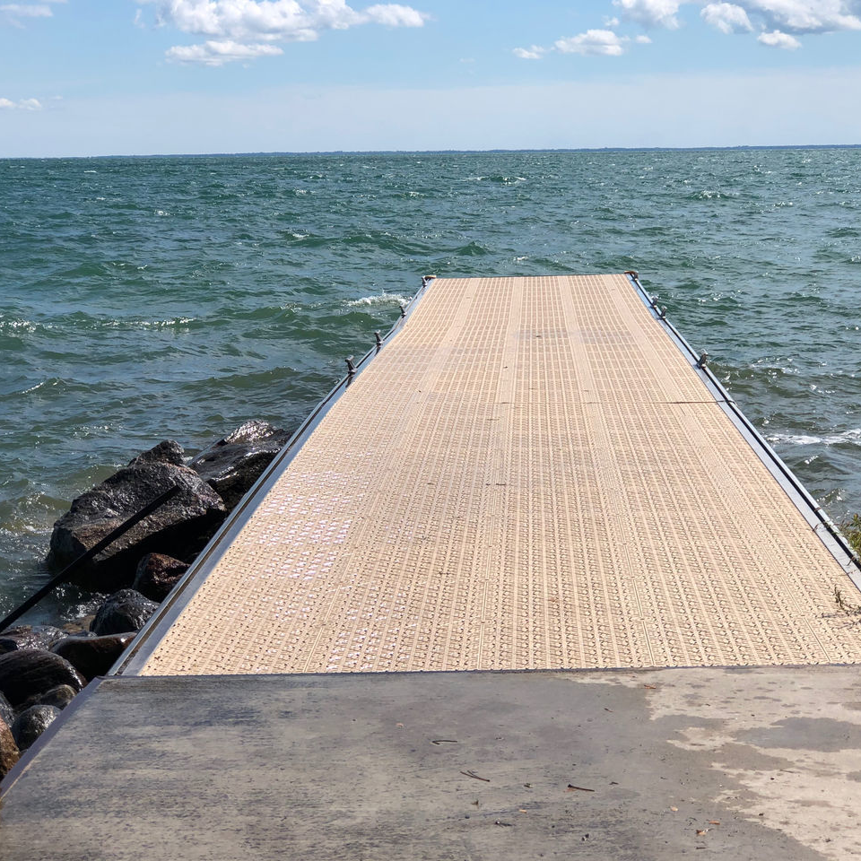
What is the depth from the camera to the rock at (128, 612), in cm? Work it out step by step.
Opposite edges: (97, 610), (155, 610)
Real size across the line of sight ≈ 31.4 cm
Apparent size = 155 - 97 = 58 px
Focal length ≈ 1070 px
Depth = focal length * real size / apparent size = 1070 * 31.4 / 58 = 579.3 cm
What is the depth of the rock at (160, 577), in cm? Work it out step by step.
Opposite edges: (169, 556), (143, 595)
Real size across the line of sight ≈ 28.5 cm
Apparent size = sqrt((169 - 143)^2 + (595 - 556)^2) = 47 px
Depth = focal length * real size / apparent size = 1070 * 28.5 / 47 = 648.8 cm
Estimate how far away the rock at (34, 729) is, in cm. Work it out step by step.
Opposite edges: (58, 707), (19, 749)
Real size across the line of sight ≈ 23.1 cm
Apparent size = sqrt((58 - 19)^2 + (749 - 707)^2) = 57 px
Depth = focal length * real size / apparent size = 1070 * 23.1 / 57 = 433.6 cm
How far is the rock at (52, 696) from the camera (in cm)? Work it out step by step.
Opposite edges: (20, 711), (74, 688)
Real size across the line of sight ≈ 26.4 cm
Apparent size = sqrt((74 - 20)^2 + (711 - 688)^2) = 59 px
Depth = focal length * real size / apparent size = 1070 * 26.4 / 59 = 478.8 cm
